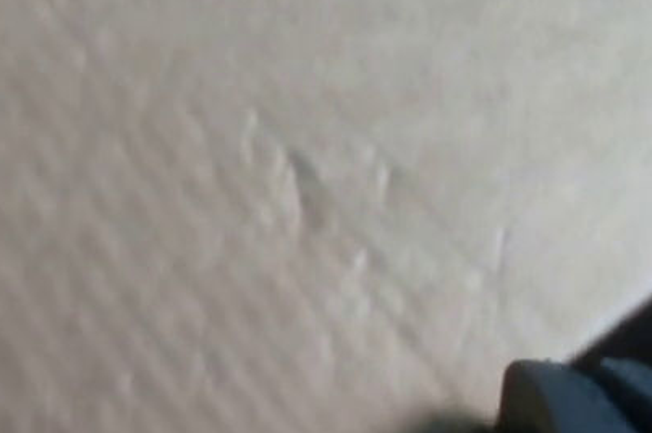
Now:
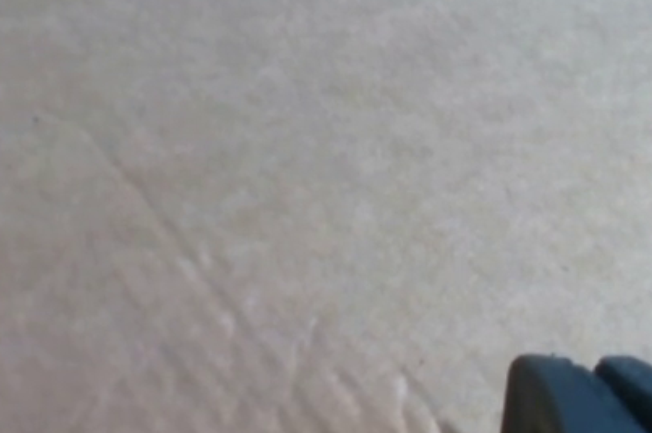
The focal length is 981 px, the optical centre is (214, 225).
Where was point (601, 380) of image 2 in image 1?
on the gripper
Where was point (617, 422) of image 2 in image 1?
on the gripper
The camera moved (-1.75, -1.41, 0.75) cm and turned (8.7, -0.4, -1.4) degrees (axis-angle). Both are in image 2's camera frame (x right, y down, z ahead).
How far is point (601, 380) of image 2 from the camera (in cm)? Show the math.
Same point in image 1: it moves with the camera, so can't triangulate
Depth by eye ≈ 11.1 cm
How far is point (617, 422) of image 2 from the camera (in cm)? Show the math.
Same point in image 1: it moves with the camera, so can't triangulate
Depth by eye ≈ 9.9 cm
